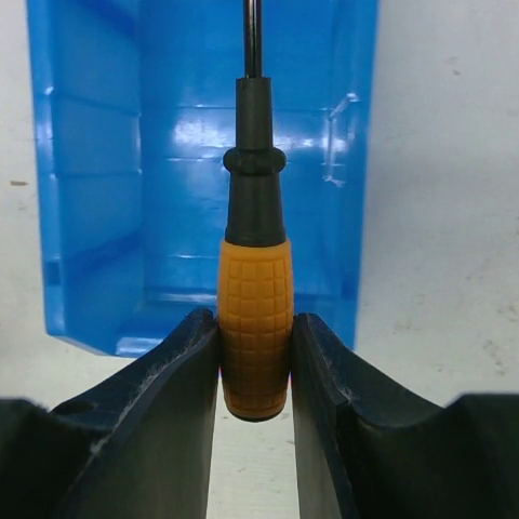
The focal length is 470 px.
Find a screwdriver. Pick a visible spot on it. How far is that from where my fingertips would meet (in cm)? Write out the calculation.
Where the fingertips would meet: at (253, 316), depth ≈ 14.9 cm
Screwdriver: at (255, 253), depth ≈ 12.3 cm
Forward = object depth − fingertip depth = 12.3 − 14.9 = -2.6 cm
Right of the fingertips ≈ 0.1 cm
Down from the fingertips ≈ -2.0 cm
Total distance = √(forward² + right² + down²) = √((-2.6)² + 0.1² + (-2.0)²) = 3.3 cm
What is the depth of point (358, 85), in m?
0.20
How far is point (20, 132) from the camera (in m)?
0.33
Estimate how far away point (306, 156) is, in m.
0.31
